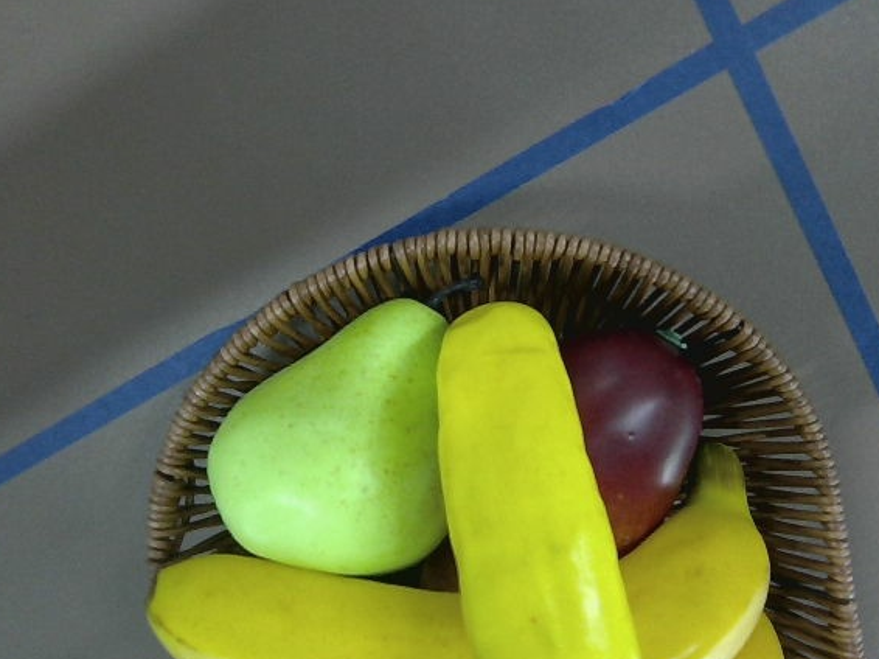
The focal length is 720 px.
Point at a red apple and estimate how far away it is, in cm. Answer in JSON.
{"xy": [642, 421], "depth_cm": 19.4}
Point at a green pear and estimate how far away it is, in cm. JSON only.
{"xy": [333, 454], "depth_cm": 18.3}
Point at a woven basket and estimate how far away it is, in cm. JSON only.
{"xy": [795, 437], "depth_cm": 22.8}
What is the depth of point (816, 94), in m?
0.23
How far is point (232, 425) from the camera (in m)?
0.20
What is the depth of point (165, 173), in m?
0.24
